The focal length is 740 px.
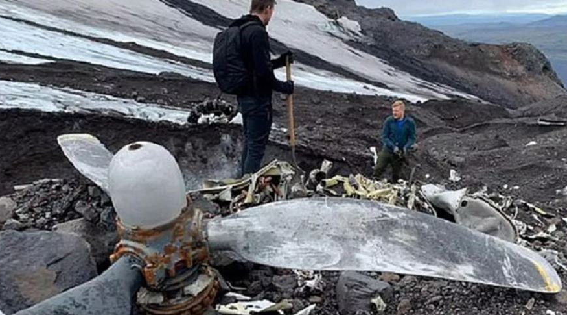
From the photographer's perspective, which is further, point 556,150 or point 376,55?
point 376,55

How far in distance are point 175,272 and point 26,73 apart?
31.8ft

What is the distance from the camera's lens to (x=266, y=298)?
12.8 ft

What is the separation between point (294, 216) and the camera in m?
3.63

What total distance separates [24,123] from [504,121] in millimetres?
10190

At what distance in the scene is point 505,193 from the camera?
9105 mm

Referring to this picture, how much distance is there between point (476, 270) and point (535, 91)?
79.8 feet

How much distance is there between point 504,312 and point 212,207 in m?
1.83

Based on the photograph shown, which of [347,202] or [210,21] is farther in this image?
[210,21]

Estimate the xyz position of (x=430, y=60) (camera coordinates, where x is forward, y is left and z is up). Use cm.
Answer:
(2732, -546, 359)

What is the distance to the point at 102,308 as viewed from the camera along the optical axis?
10.6ft

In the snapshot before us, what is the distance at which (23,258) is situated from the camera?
377 centimetres

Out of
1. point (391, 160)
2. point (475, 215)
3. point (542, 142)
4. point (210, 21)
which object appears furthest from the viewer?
point (210, 21)

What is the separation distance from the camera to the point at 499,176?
1032 cm

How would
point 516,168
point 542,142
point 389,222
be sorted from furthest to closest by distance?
1. point 542,142
2. point 516,168
3. point 389,222

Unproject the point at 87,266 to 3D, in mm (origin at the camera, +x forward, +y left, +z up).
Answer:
(3887, 1032, -574)

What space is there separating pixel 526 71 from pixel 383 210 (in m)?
25.4

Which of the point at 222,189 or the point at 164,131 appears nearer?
the point at 222,189

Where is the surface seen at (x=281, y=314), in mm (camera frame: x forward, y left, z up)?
(3692, 10, -784)

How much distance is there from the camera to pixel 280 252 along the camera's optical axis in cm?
359

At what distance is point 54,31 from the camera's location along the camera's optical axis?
17534mm

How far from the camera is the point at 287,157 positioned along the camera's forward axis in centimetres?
865

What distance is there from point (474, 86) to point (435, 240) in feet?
76.0
